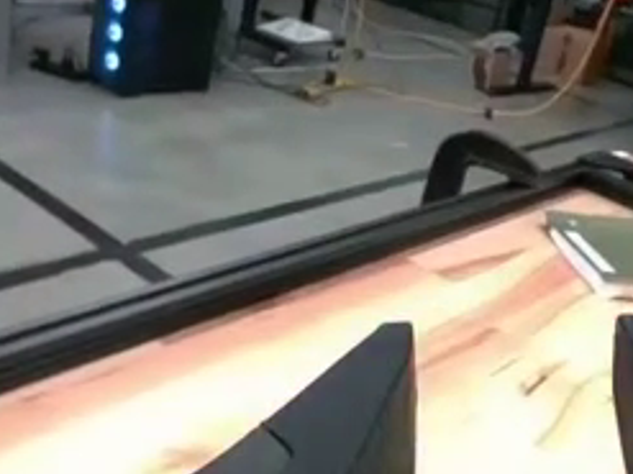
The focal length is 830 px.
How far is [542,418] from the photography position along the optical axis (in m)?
0.43

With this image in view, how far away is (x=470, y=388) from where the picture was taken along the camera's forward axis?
442 millimetres

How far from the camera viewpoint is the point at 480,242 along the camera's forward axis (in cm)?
62.0

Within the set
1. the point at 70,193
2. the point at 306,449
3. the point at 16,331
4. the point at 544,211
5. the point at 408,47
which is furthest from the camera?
the point at 408,47

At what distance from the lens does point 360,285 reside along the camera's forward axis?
529 millimetres

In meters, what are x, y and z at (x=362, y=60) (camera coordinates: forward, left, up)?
(4.880, -0.284, 1.043)

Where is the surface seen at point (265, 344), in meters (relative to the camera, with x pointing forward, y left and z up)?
(0.453, 0.025, -0.057)

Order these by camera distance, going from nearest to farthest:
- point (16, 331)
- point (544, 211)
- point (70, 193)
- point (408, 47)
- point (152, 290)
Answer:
point (16, 331) → point (152, 290) → point (544, 211) → point (70, 193) → point (408, 47)

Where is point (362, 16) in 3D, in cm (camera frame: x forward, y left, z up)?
(574.7, -33.3, 153.4)

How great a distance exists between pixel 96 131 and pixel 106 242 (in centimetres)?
88.2

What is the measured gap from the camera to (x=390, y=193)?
3.09 metres

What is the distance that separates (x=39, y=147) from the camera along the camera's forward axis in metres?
2.91

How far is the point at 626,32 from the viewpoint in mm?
4928

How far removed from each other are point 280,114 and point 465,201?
309.3 cm

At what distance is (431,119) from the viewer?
408.8 centimetres

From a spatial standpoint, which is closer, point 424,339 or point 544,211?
point 424,339

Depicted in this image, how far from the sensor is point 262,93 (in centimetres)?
394.0

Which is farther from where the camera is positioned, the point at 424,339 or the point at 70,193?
the point at 70,193

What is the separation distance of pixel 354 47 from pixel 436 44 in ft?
2.83

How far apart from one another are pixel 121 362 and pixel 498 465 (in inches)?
7.41

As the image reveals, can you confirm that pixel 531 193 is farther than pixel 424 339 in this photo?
Yes

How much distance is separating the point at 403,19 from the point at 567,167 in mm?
5347

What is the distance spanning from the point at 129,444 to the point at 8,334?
3.25 inches
